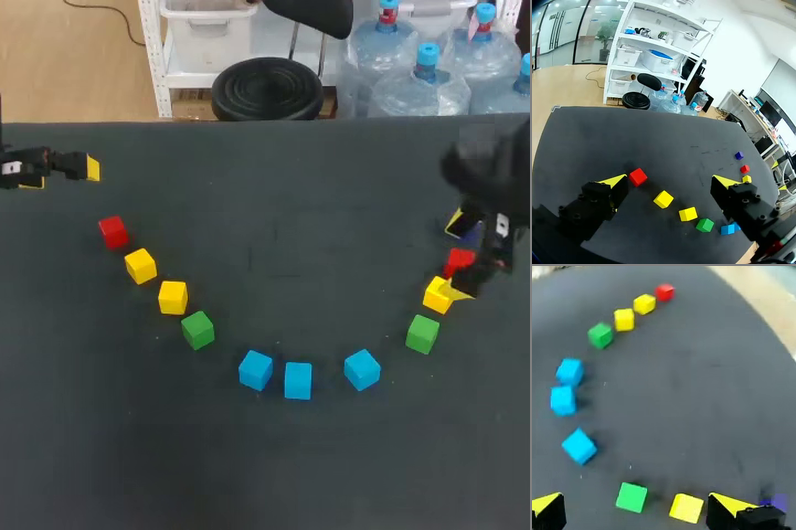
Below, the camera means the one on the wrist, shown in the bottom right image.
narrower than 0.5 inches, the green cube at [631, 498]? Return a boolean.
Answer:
false
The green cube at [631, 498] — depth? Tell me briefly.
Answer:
The camera is separated from the green cube at [631, 498] by 8.5 inches.
